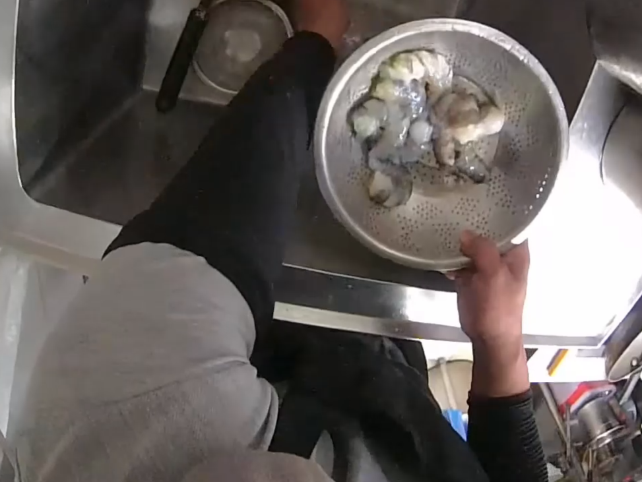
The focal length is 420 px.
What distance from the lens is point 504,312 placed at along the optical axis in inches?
13.84

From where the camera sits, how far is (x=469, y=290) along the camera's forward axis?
387mm

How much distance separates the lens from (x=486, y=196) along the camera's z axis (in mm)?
403

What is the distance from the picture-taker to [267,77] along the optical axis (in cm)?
42.0

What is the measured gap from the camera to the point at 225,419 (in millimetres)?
148

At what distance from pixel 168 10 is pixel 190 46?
0.13 m

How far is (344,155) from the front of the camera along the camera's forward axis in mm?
388

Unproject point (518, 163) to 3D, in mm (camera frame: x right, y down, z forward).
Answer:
(196, -72, 373)

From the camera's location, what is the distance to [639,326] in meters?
0.54

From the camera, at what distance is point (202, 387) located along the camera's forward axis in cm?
14.9

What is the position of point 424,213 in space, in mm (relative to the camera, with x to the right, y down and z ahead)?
(107, -26, 419)

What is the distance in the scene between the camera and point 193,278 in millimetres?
191

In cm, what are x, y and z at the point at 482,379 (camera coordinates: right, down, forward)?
(16.2, 14.4, 38.3)
